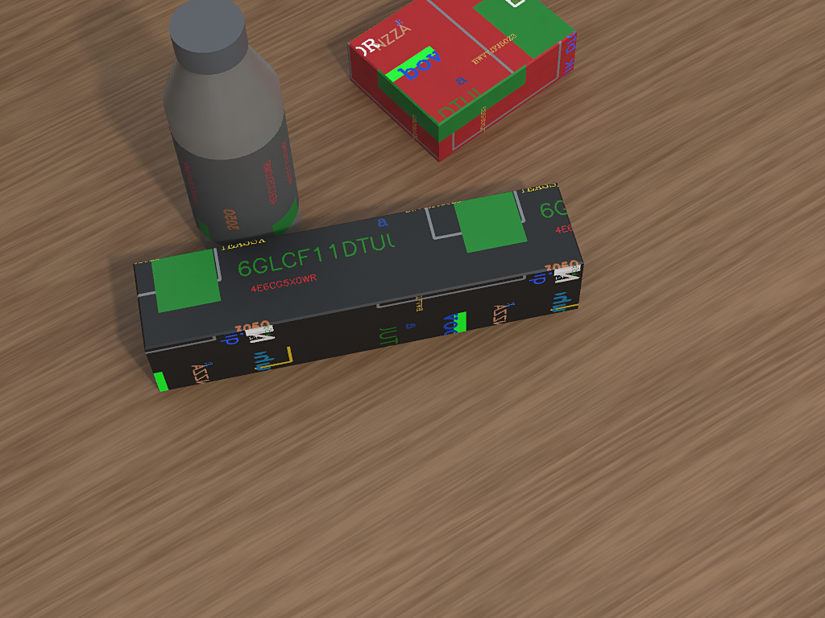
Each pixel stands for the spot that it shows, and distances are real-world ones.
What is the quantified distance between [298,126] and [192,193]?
0.096 metres

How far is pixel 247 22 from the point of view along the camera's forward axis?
0.756 m

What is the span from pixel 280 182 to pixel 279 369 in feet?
0.275

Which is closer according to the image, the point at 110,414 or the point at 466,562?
the point at 466,562

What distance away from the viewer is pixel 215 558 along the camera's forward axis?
60.1 cm

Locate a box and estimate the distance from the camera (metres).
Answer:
(358, 286), 0.622 metres

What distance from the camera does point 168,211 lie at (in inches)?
27.33

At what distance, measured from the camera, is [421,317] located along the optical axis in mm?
635

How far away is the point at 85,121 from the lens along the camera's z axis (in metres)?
0.724

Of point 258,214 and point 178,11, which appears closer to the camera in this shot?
point 178,11

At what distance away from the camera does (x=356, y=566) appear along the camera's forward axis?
597 millimetres

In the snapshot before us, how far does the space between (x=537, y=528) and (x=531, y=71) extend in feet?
0.759

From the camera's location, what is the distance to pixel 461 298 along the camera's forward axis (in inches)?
24.74

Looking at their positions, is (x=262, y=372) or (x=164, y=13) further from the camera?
(x=164, y=13)

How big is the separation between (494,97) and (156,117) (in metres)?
0.171

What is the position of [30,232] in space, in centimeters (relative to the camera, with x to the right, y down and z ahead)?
(-18.3, -3.7, 69.0)

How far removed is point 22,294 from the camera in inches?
26.44

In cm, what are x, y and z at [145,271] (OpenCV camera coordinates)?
(-11.7, -1.6, 62.9)
